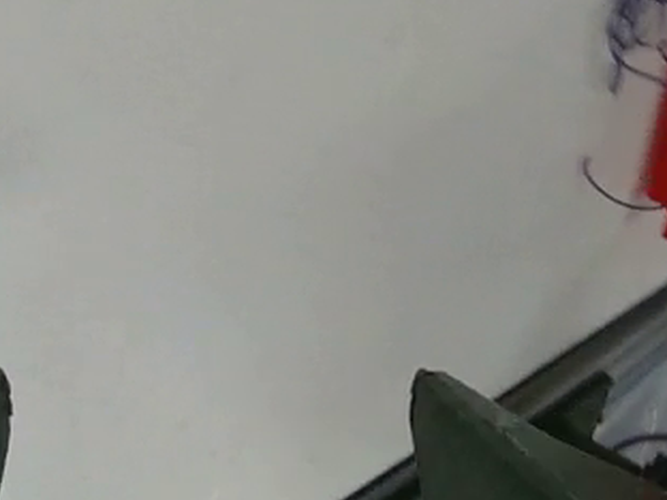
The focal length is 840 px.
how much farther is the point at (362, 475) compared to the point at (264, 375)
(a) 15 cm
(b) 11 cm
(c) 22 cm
(b) 11 cm
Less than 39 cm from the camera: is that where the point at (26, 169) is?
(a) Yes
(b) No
(a) Yes
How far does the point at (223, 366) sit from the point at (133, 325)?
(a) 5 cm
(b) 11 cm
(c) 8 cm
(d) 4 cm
(a) 5 cm
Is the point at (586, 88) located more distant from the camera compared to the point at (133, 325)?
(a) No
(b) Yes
(b) Yes
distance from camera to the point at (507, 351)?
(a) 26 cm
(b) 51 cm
(b) 51 cm
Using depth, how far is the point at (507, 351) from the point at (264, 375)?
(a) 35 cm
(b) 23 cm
(b) 23 cm
